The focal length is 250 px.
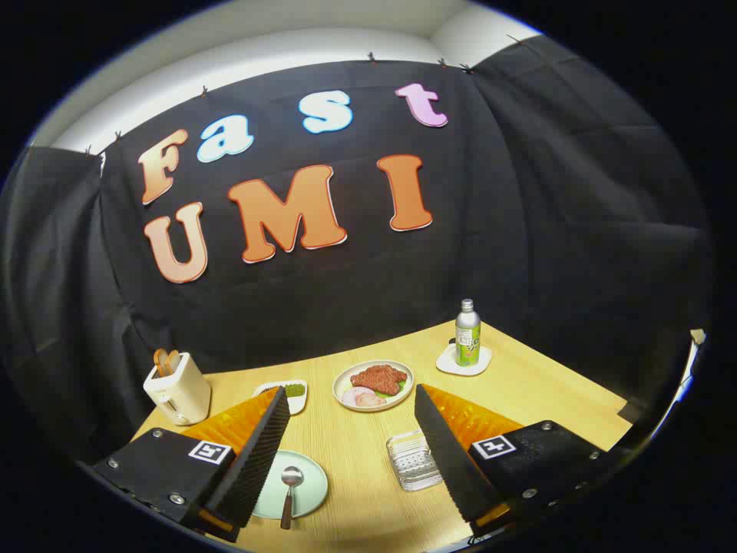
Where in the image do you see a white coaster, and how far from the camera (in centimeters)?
(448, 361), 60.2 centimeters

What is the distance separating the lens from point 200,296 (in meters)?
0.75

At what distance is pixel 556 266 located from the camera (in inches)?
30.59

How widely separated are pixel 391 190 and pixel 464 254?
375 millimetres

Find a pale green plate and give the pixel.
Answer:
(309, 486)

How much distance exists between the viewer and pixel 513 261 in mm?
917

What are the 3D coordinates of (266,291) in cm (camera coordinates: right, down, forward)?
(-33.9, 5.6, 79.2)

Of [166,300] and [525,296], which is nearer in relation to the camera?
[166,300]

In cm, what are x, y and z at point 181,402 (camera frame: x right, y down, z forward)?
(-43.8, 33.9, 39.8)

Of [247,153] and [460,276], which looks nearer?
[247,153]

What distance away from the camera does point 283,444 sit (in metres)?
0.38

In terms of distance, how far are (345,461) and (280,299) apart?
61.4 cm

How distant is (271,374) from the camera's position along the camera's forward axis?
2.253 feet

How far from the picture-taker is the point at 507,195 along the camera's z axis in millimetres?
853

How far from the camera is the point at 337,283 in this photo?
2.717ft

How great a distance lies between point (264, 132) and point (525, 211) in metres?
1.05

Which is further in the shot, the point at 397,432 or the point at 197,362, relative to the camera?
the point at 197,362

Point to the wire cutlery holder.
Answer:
(414, 459)

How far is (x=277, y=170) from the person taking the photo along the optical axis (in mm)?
728

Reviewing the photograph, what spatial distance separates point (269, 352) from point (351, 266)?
0.47 metres
